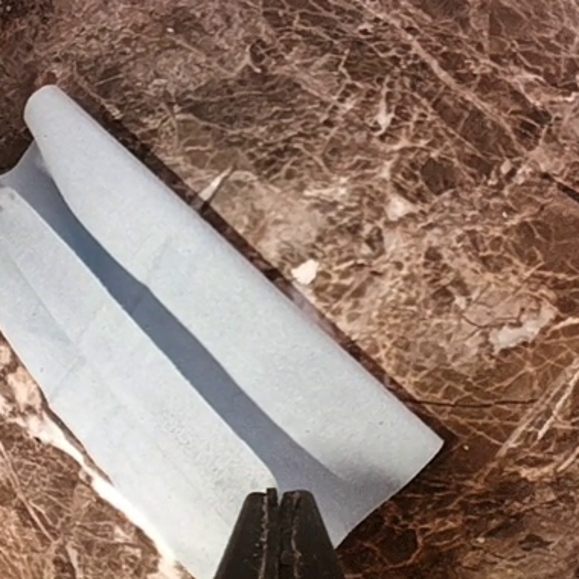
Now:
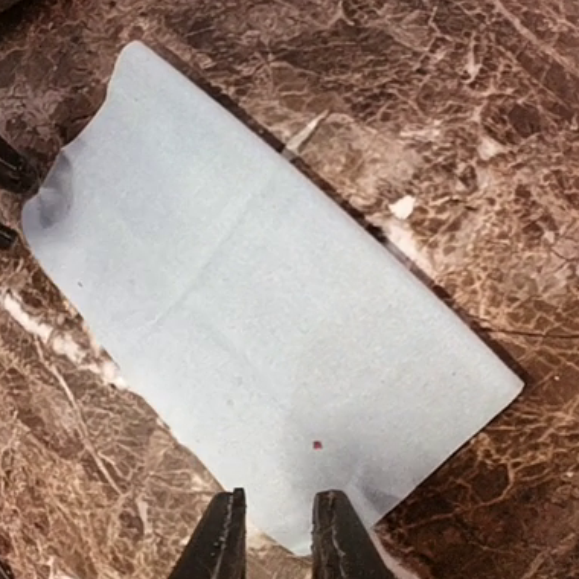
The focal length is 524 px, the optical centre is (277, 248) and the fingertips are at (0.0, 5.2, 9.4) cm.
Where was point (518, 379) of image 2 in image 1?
[439, 437]
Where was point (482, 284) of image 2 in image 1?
[387, 352]
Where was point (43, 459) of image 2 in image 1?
out of view
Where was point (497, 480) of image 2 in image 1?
[405, 545]
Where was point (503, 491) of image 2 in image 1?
[412, 555]
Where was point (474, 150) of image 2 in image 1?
[382, 209]
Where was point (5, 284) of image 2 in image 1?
out of view
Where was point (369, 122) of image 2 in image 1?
[272, 180]
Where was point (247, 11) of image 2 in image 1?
[155, 57]
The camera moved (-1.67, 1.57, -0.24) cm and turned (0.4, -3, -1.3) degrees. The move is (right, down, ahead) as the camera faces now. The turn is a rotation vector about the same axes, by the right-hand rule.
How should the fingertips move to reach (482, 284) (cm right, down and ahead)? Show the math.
Match in image 1: (387, 352)
Lens distortion: significant, but it mostly cancels in the depth
With the camera's turn undone = (387, 352) rotated by (-0.4, 3, 1.3) degrees = (414, 360)
Parallax in y = 360 - 284 = 76 px
Pixels from centre = 360 - 248 = 112 px
Depth = (focal length * move down - pixels from centre * move ahead) / parallax = (524 * 1.57 - 112 * (-0.24)) / 76 = (822.68 - (-26.88)) / 76 = 849.56 / 76 = 11.2 cm
Right of the camera: about 4.6 cm
Down from the camera: about 0.8 cm
Offset = (right, down, depth) - fingertips = (4.6, 0.8, 11.2) - (0.0, 5.2, 9.4) = (4.6, -4.4, 1.8) cm
Between the fingers? no
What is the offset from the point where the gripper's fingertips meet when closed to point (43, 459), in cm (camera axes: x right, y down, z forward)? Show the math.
Match in image 1: out of view, so can't triangulate
Depth: about 14.1 cm
Right of the camera: about -7.2 cm
Down from the camera: about 6.5 cm
Offset = (right, down, depth) - fingertips = (-7.2, 6.5, 14.1) - (0.0, 5.2, 9.4) = (-7.2, 1.3, 4.7) cm
Between the fingers? no
